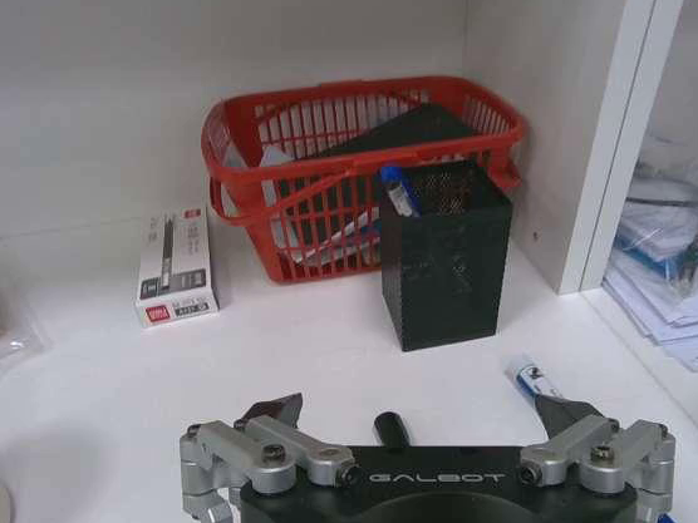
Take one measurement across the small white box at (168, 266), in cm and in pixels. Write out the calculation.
Physical size ~ 5.6 cm
Opposite edges: (140, 270), (210, 261)
Size in pixels = sqrt((210 - 140)**2 + (270 - 261)**2) = 71 px
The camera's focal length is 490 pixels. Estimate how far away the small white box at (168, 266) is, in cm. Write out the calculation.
Distance = focal length * physical size / size in pixels = 490 * 5.6 / 71 = 38.6 cm
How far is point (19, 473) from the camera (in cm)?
27.9
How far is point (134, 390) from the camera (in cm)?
32.5
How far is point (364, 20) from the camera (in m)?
0.443
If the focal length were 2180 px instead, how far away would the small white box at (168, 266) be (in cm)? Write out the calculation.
Distance = focal length * physical size / size in pixels = 2180 * 5.6 / 71 = 171.9 cm
